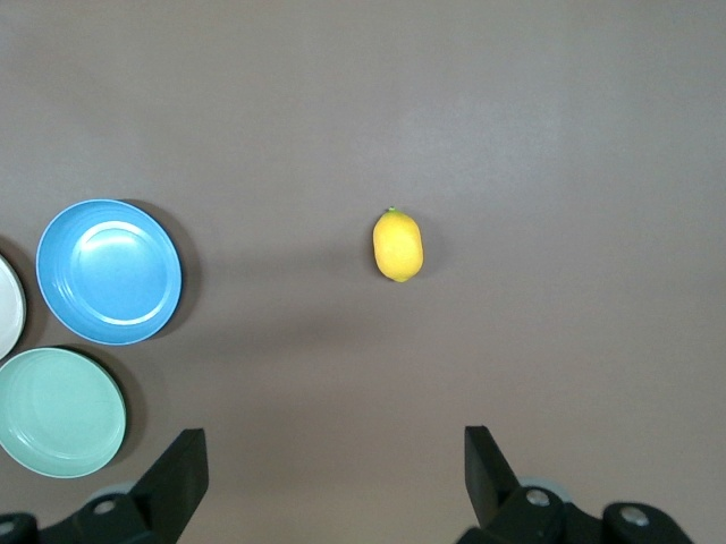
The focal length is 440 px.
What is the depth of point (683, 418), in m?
0.59
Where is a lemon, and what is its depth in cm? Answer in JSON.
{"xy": [397, 245], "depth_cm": 52.6}
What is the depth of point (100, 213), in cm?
58.4
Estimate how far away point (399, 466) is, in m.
0.63
